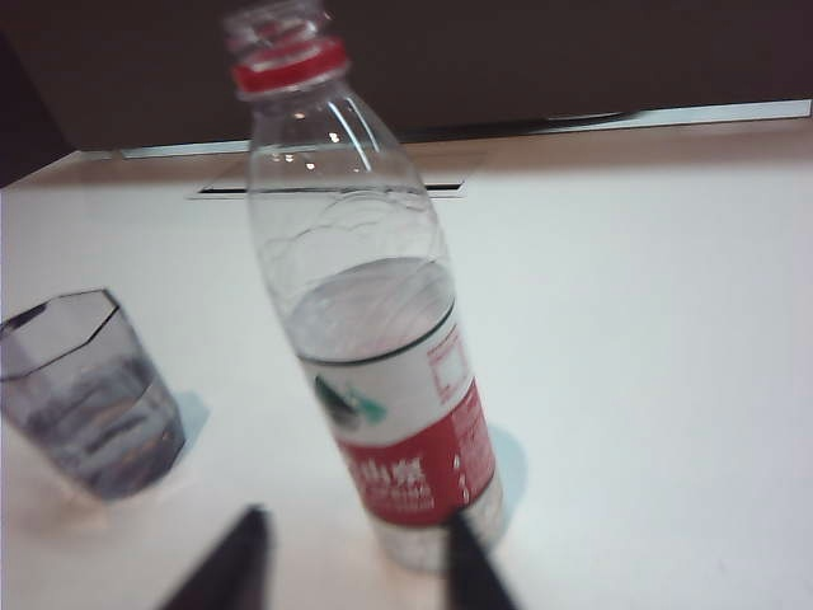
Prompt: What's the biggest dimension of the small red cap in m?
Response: approx. 0.030 meters

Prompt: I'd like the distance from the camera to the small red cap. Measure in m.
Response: approx. 0.150 meters

